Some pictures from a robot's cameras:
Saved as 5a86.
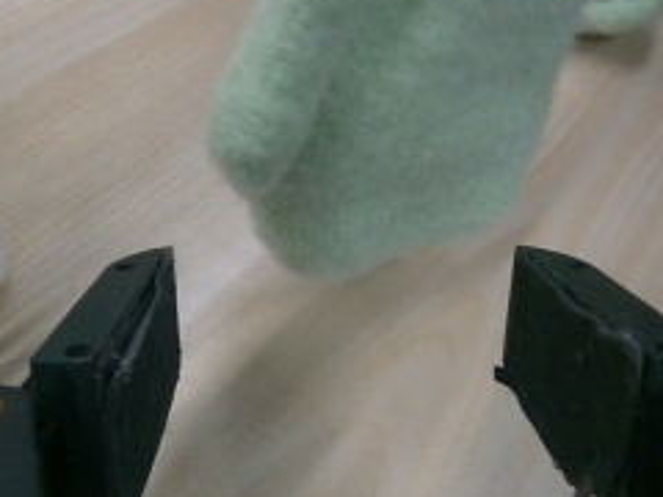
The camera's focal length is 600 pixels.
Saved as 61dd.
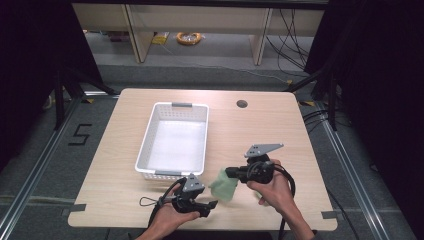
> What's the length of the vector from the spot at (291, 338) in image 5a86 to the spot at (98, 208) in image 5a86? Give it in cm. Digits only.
5.8
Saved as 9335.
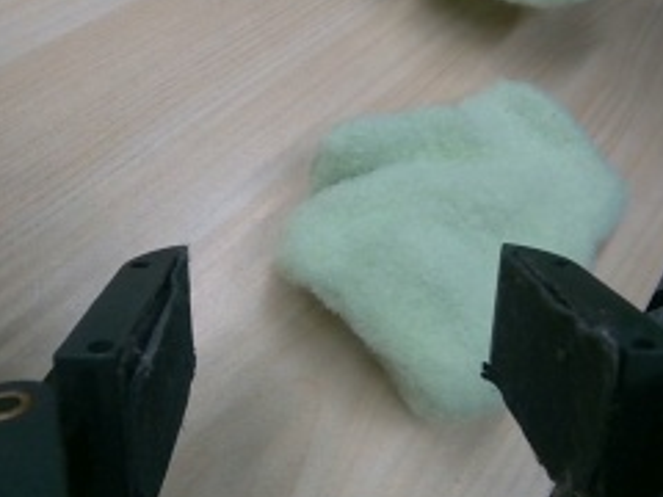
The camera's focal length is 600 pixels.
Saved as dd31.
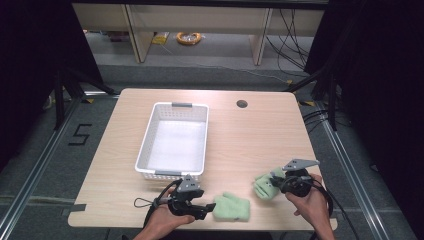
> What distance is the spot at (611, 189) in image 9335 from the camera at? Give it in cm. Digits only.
19.9
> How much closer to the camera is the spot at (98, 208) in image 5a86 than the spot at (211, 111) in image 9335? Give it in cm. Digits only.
3.7
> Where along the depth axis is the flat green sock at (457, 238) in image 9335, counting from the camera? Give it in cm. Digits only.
16.4
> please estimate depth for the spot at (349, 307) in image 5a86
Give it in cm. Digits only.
14.9
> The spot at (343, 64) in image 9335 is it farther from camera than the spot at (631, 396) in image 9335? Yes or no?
yes
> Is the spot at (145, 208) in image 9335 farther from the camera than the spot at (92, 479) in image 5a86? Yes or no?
yes
